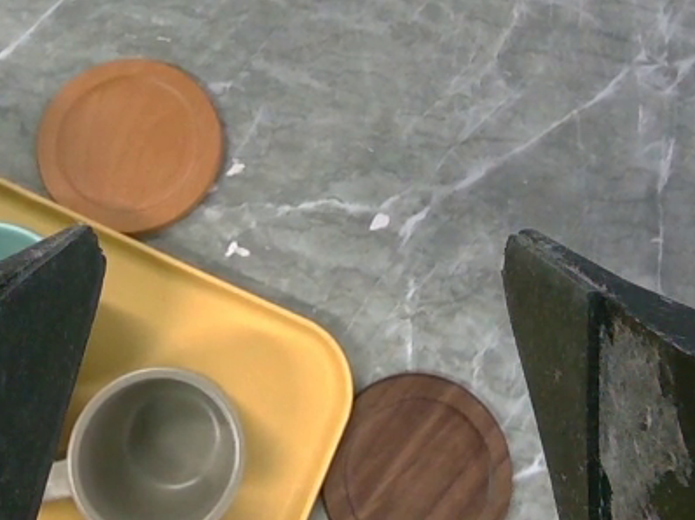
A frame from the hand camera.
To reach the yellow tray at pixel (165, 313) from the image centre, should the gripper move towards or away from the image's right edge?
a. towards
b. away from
b. away from
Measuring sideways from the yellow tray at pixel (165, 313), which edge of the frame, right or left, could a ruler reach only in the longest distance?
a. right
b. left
a. right
